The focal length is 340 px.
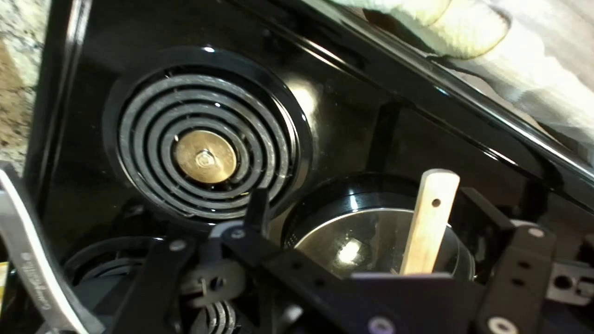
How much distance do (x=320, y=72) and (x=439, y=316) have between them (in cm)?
22.5

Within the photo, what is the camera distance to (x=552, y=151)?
316 mm

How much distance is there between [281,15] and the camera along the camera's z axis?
0.254 meters

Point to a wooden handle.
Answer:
(429,222)

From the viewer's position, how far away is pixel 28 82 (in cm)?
33.4

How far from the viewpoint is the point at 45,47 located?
26.2cm

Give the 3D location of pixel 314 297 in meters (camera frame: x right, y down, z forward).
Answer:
(0.004, 0.031, 0.081)

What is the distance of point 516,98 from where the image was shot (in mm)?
379

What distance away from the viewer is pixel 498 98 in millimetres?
395

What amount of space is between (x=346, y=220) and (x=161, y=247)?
0.775 ft

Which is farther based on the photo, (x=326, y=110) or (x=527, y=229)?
(x=326, y=110)

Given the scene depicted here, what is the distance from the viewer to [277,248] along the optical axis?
0.107 m

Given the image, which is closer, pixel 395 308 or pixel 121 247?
pixel 395 308

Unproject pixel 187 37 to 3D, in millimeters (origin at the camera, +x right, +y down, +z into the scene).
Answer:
(-85, -100, 262)

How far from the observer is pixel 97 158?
0.315m

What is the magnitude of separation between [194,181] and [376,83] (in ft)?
0.612

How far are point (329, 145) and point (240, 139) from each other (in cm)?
8.0

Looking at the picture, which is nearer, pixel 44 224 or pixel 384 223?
pixel 384 223
